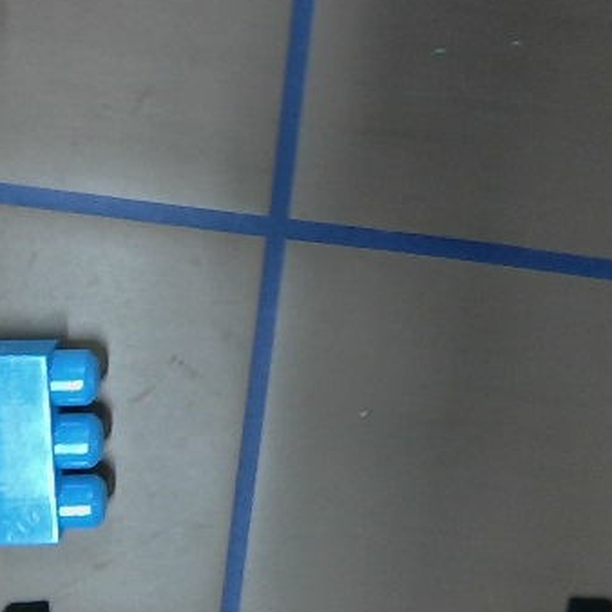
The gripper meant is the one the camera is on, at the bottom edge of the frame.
the blue block at pixel (26, 448) approach depth from fingertips = 23 centimeters
the blue block at pixel (26, 448) offset from gripper (L/R) = left by 12 centimeters
